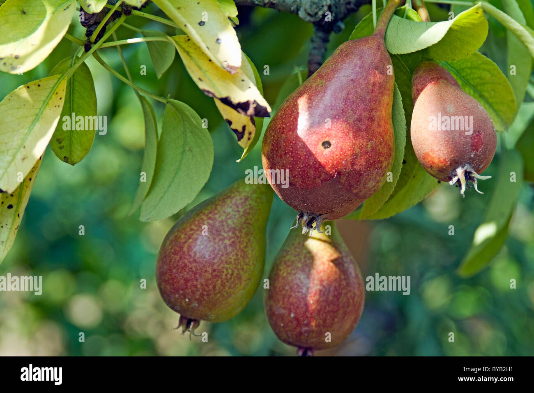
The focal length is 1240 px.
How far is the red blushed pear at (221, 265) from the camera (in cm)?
61.6
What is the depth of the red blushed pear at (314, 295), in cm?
62.4
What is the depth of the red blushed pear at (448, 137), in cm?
55.3
